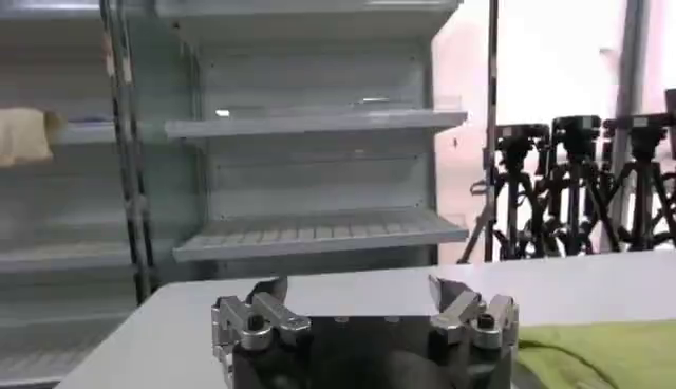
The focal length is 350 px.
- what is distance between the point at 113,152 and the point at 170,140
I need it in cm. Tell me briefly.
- A string stretched from the point at 113,152 to the point at 170,140 would measure 42.1cm.
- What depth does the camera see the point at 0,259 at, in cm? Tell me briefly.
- In camera coordinates, the point at 0,259 has a depth of 99.4cm.
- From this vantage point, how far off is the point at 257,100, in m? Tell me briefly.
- Relative to the camera, the point at 257,100 sits at a depth of 1.357m.
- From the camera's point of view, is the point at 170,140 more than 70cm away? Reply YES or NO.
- YES.
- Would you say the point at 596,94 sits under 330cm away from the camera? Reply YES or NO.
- YES.
